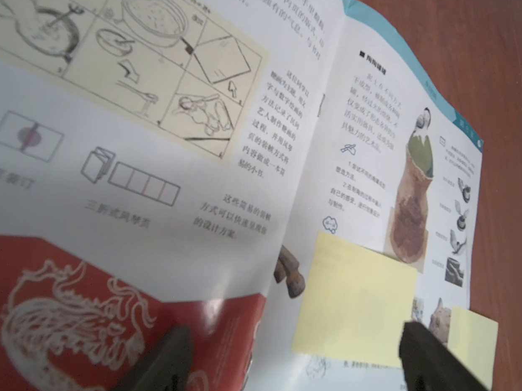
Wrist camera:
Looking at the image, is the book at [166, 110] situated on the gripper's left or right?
Left.
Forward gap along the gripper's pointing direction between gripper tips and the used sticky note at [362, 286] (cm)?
About 4.6 centimetres.
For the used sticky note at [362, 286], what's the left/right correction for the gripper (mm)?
33 millimetres right.
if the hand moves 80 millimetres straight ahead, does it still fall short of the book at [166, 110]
No.
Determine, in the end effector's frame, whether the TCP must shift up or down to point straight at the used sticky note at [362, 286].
Down.
